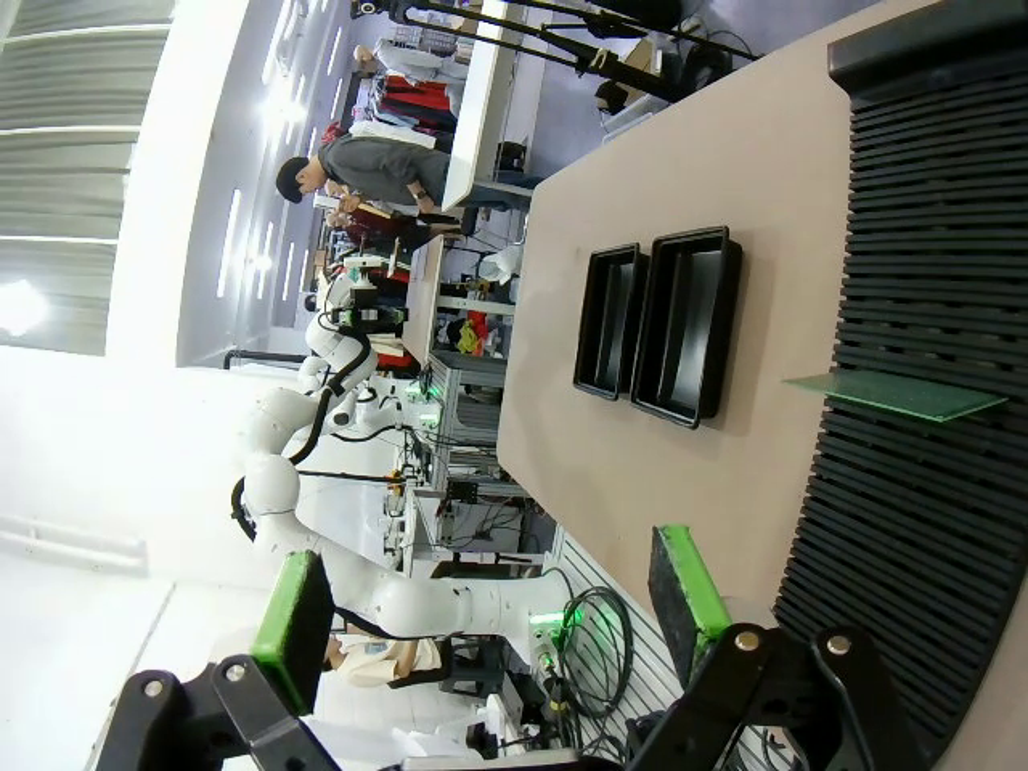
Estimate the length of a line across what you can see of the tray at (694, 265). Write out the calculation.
Actual size ≈ 19.0 cm
Opposite edges: (672, 420), (701, 229)
Size in the image = √((701 - 672)² + (420 - 229)²) = 193 px
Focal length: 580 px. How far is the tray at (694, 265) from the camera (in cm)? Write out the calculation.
Depth = focal length · actual size / size in the image = 580 · 19.0 / 193 = 57.1 cm
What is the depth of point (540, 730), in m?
1.115
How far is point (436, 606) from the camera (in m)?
0.983
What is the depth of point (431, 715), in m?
3.120
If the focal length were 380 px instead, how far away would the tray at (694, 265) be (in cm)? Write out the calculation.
Depth = focal length · actual size / size in the image = 380 · 19.0 / 193 = 37.4 cm
